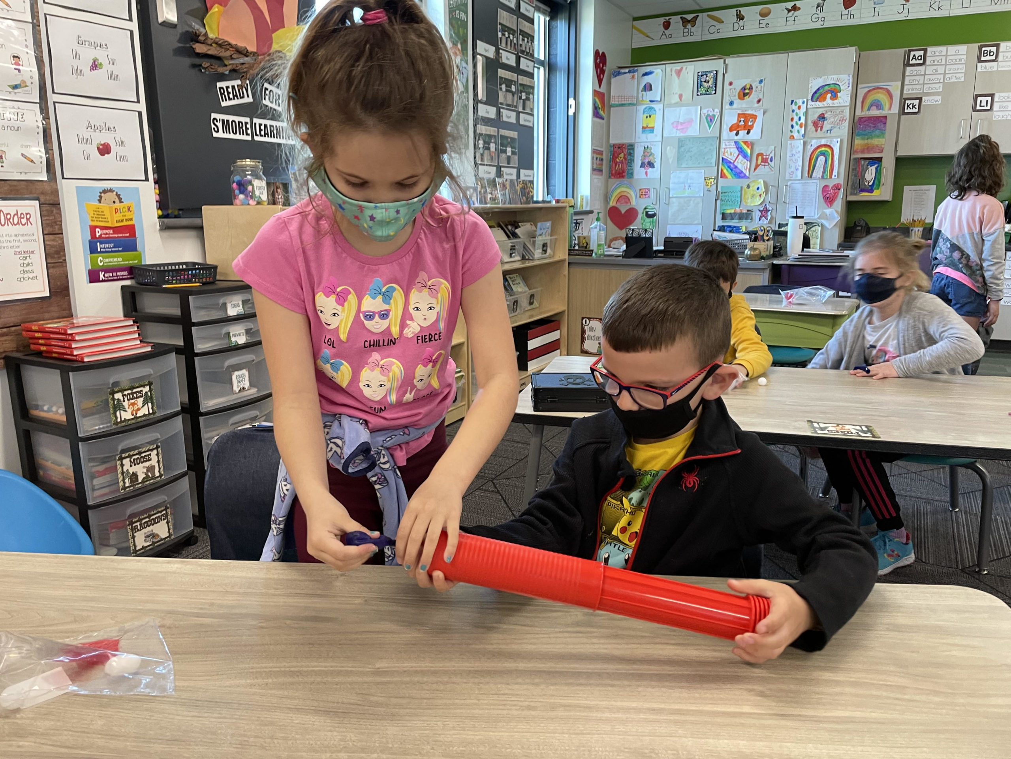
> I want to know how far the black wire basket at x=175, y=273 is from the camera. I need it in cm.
243.0
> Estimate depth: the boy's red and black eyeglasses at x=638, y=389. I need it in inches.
46.8
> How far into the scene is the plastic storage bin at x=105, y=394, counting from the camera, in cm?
221.1
